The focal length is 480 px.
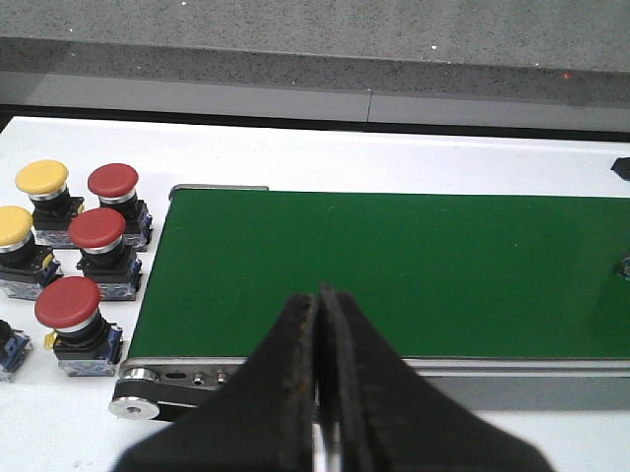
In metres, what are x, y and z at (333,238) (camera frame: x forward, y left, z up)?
(0.363, -0.013, -0.018)

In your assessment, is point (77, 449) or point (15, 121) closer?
point (77, 449)

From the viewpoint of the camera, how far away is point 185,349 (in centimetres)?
29.1

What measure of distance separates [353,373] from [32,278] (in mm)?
367

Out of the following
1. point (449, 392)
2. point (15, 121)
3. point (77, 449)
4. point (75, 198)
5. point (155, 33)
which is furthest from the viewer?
point (15, 121)

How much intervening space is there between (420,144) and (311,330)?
0.50 metres

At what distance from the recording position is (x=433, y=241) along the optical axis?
365 millimetres

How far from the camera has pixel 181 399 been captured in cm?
27.5

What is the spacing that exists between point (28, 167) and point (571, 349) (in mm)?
416

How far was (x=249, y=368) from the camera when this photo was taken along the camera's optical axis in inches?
3.12

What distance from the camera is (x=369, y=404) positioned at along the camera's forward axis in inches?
2.59

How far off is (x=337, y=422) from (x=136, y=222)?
35.4 centimetres

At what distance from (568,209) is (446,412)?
0.38 metres

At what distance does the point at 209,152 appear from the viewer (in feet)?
1.75

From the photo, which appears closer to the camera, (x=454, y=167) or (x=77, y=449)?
(x=77, y=449)

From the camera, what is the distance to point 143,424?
0.33 meters

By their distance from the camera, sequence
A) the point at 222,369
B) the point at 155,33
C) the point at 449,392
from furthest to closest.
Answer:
the point at 155,33, the point at 449,392, the point at 222,369

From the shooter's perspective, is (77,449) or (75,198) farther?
(75,198)

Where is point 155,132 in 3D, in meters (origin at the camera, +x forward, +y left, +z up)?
(0.555, 0.184, 0.094)

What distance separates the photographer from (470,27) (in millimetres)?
577

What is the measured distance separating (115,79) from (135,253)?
0.789ft

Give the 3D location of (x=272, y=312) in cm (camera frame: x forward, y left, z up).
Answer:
(31.4, 2.8, -6.4)

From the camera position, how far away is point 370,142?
56.5cm
